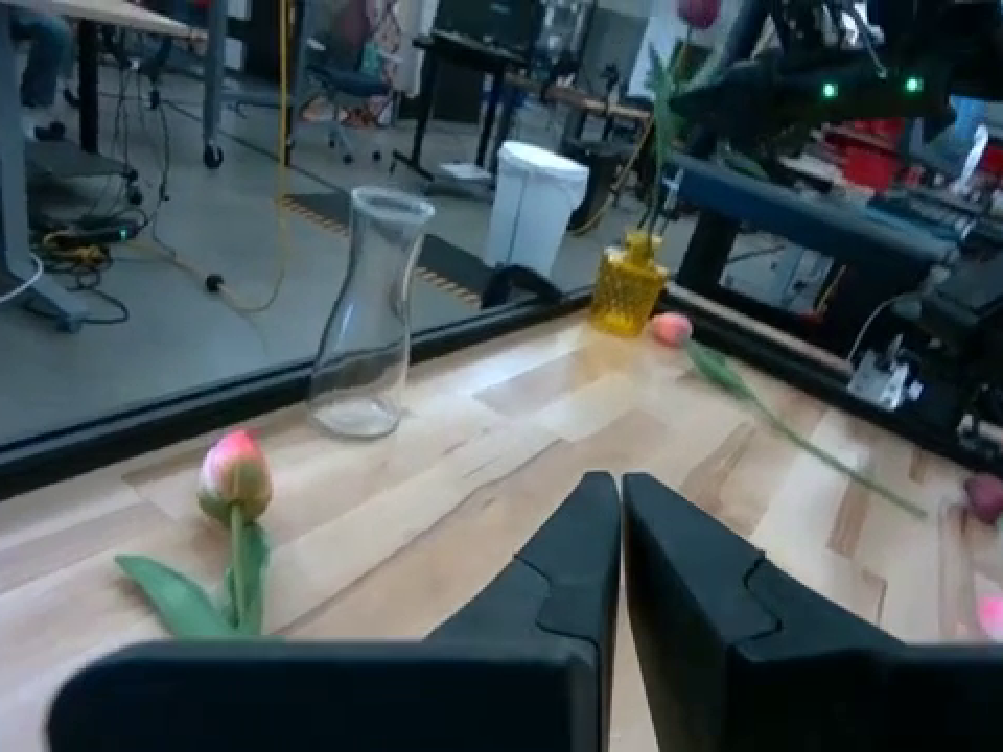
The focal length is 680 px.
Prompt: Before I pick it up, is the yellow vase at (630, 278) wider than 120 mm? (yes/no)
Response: No

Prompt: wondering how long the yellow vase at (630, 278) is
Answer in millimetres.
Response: Roughly 107 mm

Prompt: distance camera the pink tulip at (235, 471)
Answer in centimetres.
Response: Roughly 31.1 cm

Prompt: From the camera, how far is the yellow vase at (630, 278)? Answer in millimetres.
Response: Roughly 686 mm

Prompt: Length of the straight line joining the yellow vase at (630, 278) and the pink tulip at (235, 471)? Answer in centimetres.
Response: Roughly 45.9 cm

